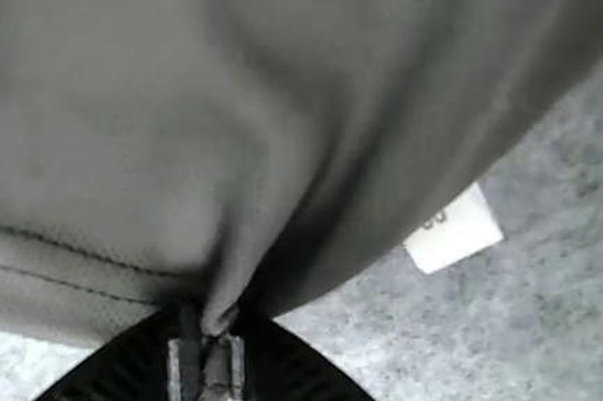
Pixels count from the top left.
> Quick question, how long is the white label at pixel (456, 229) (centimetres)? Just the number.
1.6
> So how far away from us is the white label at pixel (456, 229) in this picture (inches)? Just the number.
4.4
